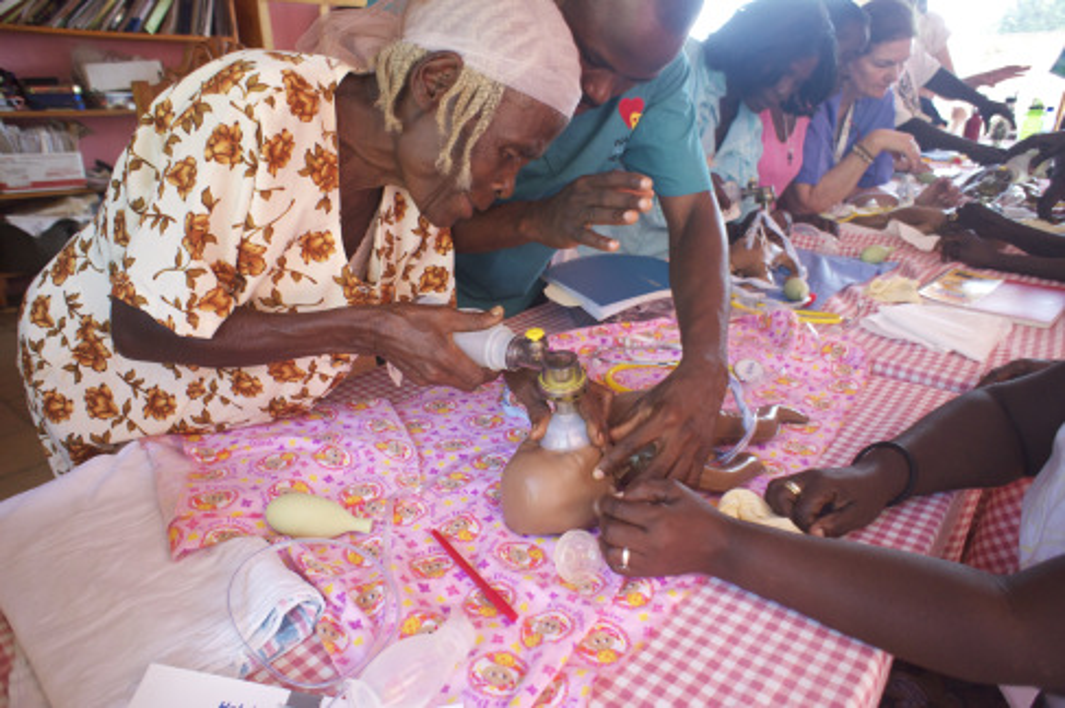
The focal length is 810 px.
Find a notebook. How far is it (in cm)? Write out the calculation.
Position in the image: (609, 282)
Edge pixels: (547, 287), (668, 278)
Size in pixels = sqrt((668 - 547)**2 + (287 - 278)**2) = 121 px
Actual size ~ 23.4 cm
Distance from the camera = focal length * actual size / size in pixels = 810 * 23.4 / 121 = 156.6 cm
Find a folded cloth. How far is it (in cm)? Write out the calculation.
Position in the image: (941, 328)
Edge pixels: (862, 320), (1009, 333)
Size in pixels = sqrt((1009 - 862)**2 + (333 - 320)**2) = 148 px
Actual size ~ 26.2 cm
Distance from the camera = focal length * actual size / size in pixels = 810 * 26.2 / 148 = 143.4 cm
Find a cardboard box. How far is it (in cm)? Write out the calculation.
Position in the image: (121, 75)
Edge pixels: (86, 77), (160, 71)
Size in pixels = sqrt((160 - 86)**2 + (77 - 71)**2) = 74 px
Actual size ~ 32.8 cm
Distance from the camera = focal length * actual size / size in pixels = 810 * 32.8 / 74 = 359.0 cm
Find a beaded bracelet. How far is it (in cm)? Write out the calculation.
Position in the image: (908, 466)
Edge pixels: (875, 442), (913, 490)
Size in pixels = sqrt((913 - 875)**2 + (490 - 442)**2) = 61 px
Actual size ~ 7.5 cm
Distance from the camera = focal length * actual size / size in pixels = 810 * 7.5 / 61 = 99.6 cm
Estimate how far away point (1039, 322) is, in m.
1.487
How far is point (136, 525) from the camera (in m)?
0.883
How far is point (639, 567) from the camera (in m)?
0.846
